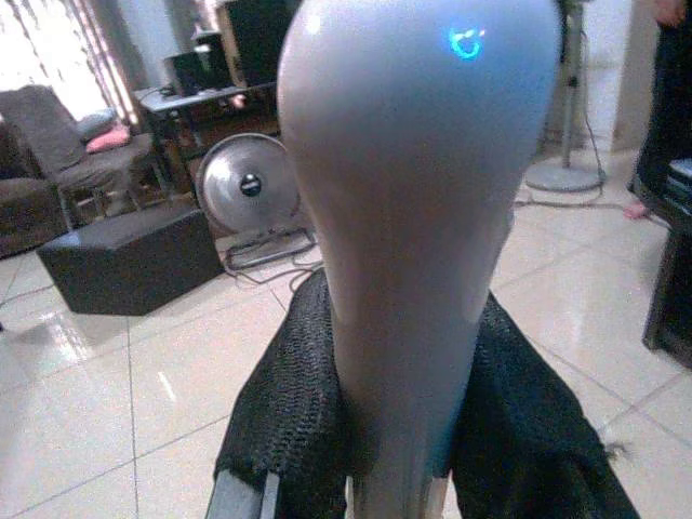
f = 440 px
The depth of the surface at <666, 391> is 0.99 m.
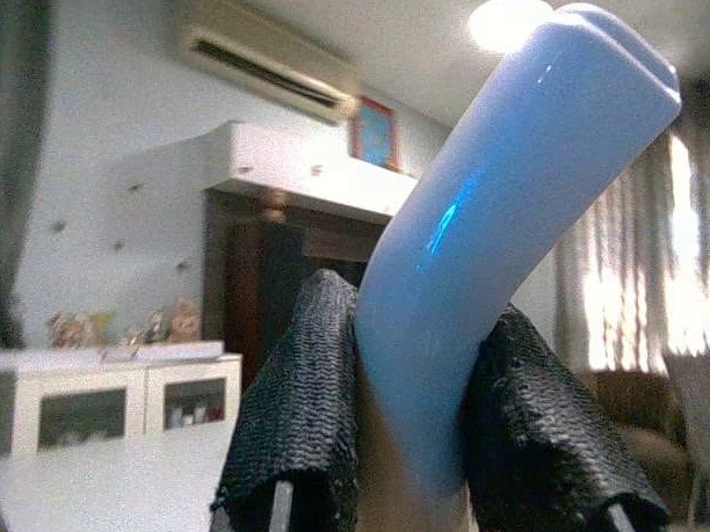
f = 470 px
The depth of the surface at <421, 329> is 0.07 m.
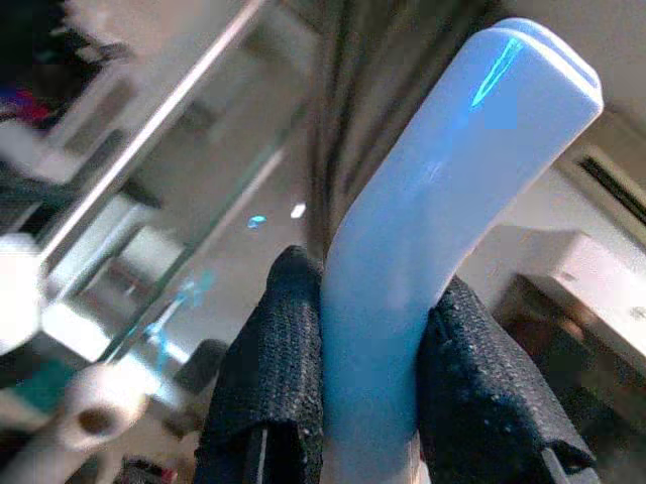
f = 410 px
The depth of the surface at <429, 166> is 0.07 m.
